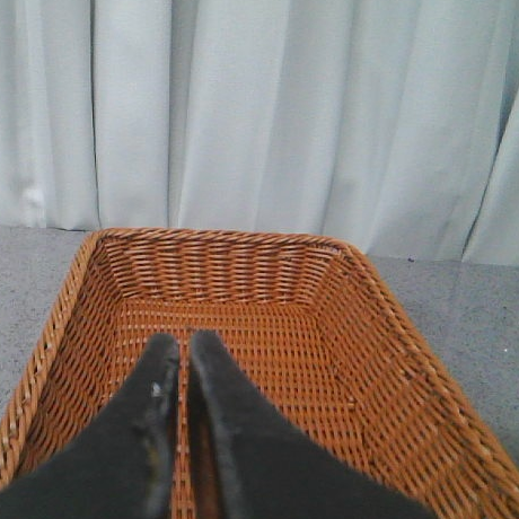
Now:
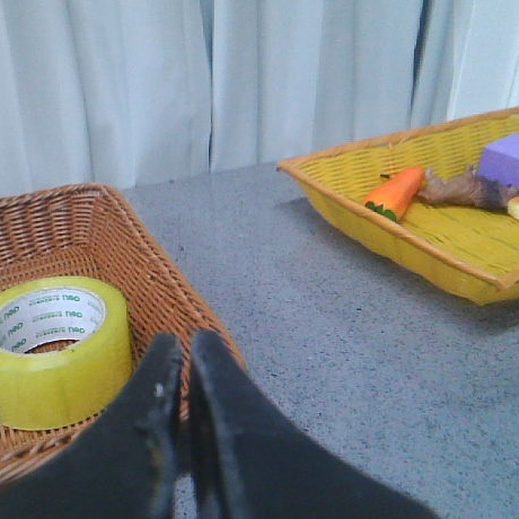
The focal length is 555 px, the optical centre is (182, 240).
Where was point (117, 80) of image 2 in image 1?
[381, 135]
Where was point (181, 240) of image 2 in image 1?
[422, 334]
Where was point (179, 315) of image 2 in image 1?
[451, 440]
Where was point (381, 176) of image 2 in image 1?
out of view
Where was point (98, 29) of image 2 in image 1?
[376, 77]
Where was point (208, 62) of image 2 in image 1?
[498, 135]
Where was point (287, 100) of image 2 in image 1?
out of view
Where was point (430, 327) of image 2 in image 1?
out of view
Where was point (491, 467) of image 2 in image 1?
out of view
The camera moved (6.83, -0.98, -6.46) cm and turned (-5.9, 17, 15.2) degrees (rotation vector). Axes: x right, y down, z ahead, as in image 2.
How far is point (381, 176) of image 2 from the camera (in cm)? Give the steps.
Same point in image 1: out of view, so can't triangulate
Depth ≈ 65.7 cm
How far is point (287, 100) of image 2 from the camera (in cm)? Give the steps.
Same point in image 1: out of view, so can't triangulate
Depth ≈ 78.7 cm
